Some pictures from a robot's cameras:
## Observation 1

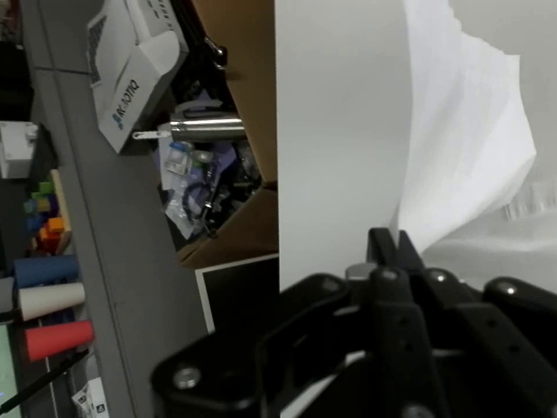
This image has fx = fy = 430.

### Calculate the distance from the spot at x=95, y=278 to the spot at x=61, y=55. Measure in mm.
804

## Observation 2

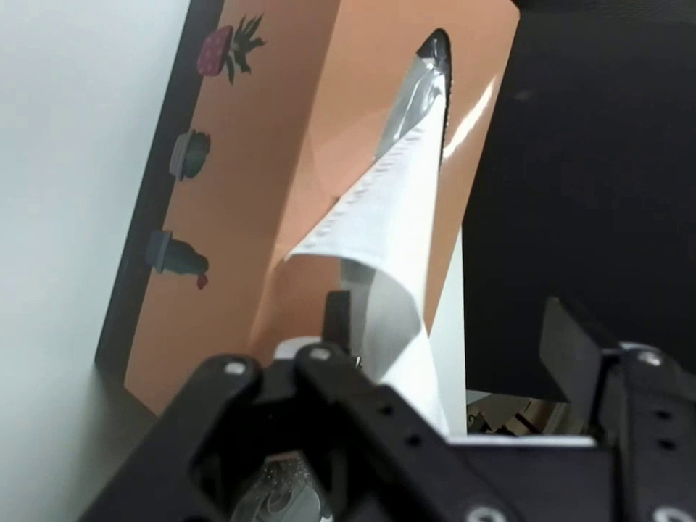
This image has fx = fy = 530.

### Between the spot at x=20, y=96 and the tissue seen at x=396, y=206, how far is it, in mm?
180

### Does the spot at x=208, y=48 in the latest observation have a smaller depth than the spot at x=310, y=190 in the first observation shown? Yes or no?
yes

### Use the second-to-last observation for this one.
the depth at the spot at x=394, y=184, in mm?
447

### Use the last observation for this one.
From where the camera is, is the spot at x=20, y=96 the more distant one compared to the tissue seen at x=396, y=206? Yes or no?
yes

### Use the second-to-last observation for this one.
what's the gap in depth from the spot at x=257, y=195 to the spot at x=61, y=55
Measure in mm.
484

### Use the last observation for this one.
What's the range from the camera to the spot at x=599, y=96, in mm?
604

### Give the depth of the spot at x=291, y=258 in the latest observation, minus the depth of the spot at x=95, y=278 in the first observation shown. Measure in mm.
-1106

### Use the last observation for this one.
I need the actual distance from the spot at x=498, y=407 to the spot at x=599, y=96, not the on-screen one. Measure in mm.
1376

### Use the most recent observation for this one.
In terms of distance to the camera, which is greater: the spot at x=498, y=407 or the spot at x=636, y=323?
spot at x=498, y=407

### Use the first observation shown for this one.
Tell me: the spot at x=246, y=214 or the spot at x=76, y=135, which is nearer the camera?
spot at x=246, y=214

